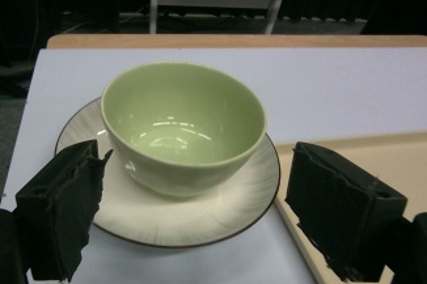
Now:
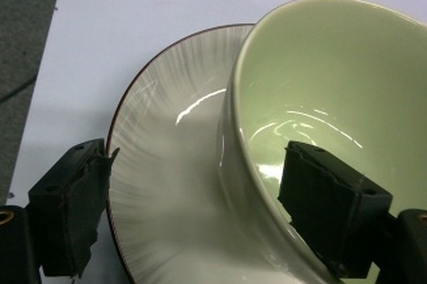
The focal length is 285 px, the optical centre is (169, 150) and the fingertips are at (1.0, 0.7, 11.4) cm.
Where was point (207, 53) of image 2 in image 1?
[97, 114]
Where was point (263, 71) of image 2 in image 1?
[125, 110]
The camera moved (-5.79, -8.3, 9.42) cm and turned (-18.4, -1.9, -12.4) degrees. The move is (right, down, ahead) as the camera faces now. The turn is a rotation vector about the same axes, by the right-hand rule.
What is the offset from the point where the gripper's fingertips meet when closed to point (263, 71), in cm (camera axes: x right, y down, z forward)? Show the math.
In image 1: (125, 110)
Lens distortion: small
Corrected for the turn = (125, 110) rotated by (18.4, 1.9, 12.4) degrees = (152, 1)
Parallax in x = 152 - 263 = -111 px
Pixels from centre = 152 - 169 = -17 px
Depth = (focal length · move right - pixels from centre · move ahead) / parallax = (285 · (-5.79) - (-17) · 9.42) / (-111) = (-1650.15 - (-160.14)) / (-111) = -1490.01 / (-111) = 13.4 cm
Right of the camera = (x - centre x) · depth / focal length = (263 - 169) · 13.4 / 285 = 4.4 cm
Down from the camera = (y - centre y) · depth / focal length = (71 - 150) · 13.4 / 285 = -3.7 cm
Offset = (right, down, depth) - fingertips = (4.4, -3.7, 13.4) - (1.0, 0.7, 11.4) = (3.4, -4.4, 2.0) cm
Would the fingertips close on that exact spot? no
